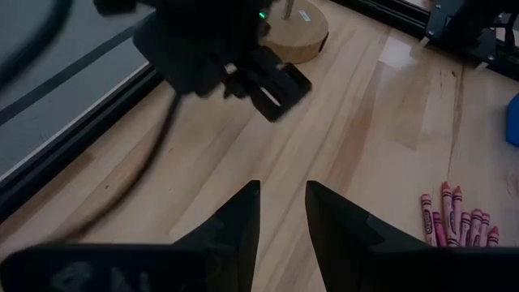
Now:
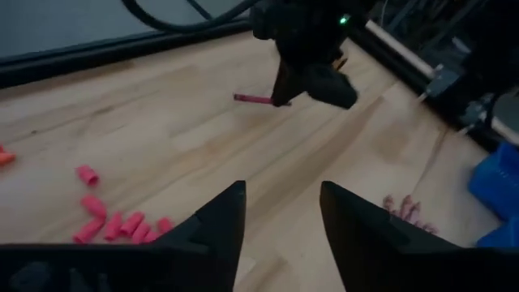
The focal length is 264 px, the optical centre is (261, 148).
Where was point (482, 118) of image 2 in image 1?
[501, 38]
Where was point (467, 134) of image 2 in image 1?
[487, 67]
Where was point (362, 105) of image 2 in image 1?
[361, 83]
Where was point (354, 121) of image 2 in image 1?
[360, 109]
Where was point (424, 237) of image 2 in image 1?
on the gripper
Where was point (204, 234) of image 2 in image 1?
on the gripper
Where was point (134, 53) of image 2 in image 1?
[90, 141]
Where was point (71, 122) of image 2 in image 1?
hidden
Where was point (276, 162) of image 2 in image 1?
[292, 208]
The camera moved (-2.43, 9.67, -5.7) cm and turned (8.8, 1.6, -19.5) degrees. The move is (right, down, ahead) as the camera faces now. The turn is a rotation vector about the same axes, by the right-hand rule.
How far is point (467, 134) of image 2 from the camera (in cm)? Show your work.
In image 1: (487, 67)
Lens distortion: small
Corrected for the turn = (487, 67) rotated by (-8.8, -1.6, 19.5) degrees = (479, 185)
Shift in y = 185 - 134 = 51 px
Pixels from centre = 185 - 148 = 37 px
Depth = (focal length * move down - pixels from centre * move ahead) / shift = (264 * 9.67 - 37 * (-5.7)) / 51 = (2552.88 - (-210.9)) / 51 = 2763.78 / 51 = 54.2 cm
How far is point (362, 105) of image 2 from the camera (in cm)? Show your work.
In image 1: (361, 83)
Lens distortion: small
Corrected for the turn = (361, 83) rotated by (-8.8, -1.6, 19.5) degrees = (360, 159)
Shift in y = 159 - 105 = 54 px
Pixels from centre = 159 - 148 = 11 px
Depth = (focal length * move down - pixels from centre * move ahead) / shift = (264 * 9.67 - 11 * (-5.7)) / 54 = (2552.88 - (-62.7)) / 54 = 2615.58 / 54 = 48.4 cm
